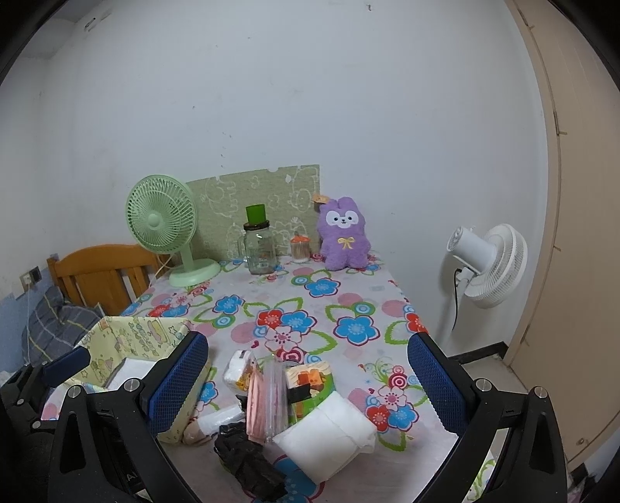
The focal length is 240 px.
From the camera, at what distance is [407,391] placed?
267 mm

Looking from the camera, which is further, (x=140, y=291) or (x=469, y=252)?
(x=140, y=291)

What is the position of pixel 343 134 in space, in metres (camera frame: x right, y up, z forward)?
(0.108, 0.397, 0.642)

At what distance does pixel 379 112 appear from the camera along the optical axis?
60.9 cm

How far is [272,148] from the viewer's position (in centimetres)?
65.9

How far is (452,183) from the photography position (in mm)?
690

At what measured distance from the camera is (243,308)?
0.498 metres

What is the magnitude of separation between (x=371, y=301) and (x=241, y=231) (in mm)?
485

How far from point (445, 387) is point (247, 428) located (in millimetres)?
217

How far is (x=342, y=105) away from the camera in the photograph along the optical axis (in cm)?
60.3

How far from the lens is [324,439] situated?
0.189 meters

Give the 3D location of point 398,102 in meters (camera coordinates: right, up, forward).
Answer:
(0.290, 0.521, 0.591)

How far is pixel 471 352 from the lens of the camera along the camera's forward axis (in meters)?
1.028

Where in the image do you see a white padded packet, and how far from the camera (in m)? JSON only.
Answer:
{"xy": [325, 435], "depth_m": 0.192}

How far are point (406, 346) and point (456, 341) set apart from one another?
88.7 centimetres

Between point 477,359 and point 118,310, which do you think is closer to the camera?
point 118,310

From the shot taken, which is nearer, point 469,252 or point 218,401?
point 218,401

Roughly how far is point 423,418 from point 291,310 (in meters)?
0.326
